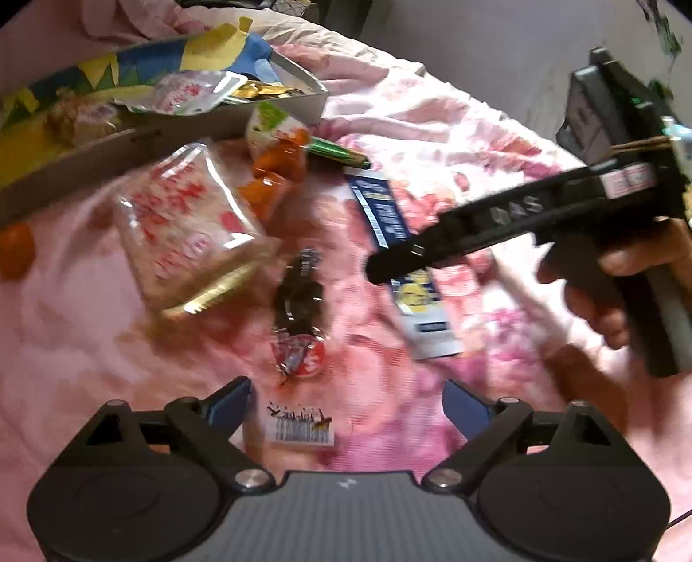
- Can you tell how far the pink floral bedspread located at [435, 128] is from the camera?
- 0.396 meters
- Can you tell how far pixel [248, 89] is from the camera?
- 0.261 meters
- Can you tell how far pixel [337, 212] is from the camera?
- 0.243 meters
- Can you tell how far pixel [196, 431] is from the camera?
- 0.073 meters
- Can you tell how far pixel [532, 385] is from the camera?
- 0.210 meters
